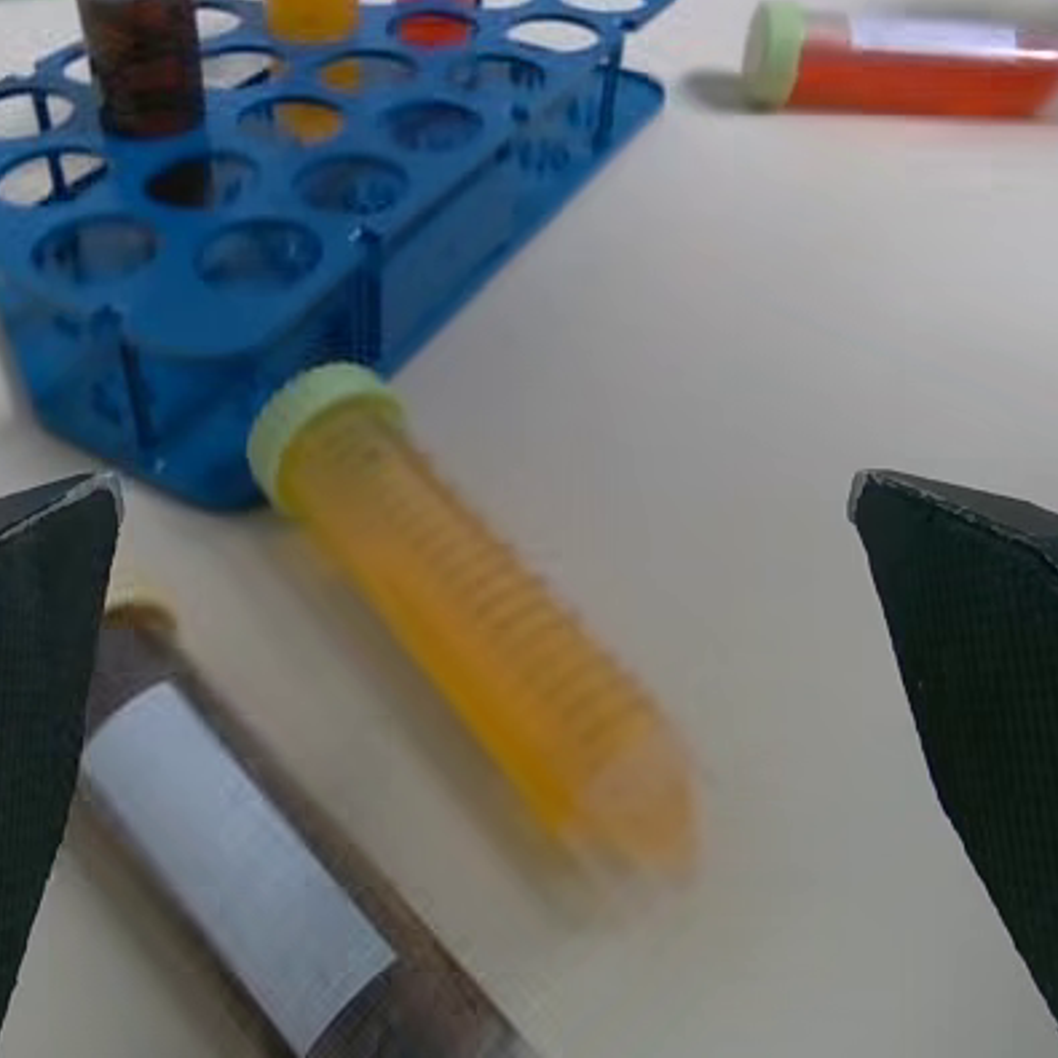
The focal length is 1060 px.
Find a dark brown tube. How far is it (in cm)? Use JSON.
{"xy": [346, 976], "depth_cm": 14.1}
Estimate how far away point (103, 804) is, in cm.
16.5
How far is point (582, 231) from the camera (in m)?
0.319
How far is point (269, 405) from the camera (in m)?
0.223
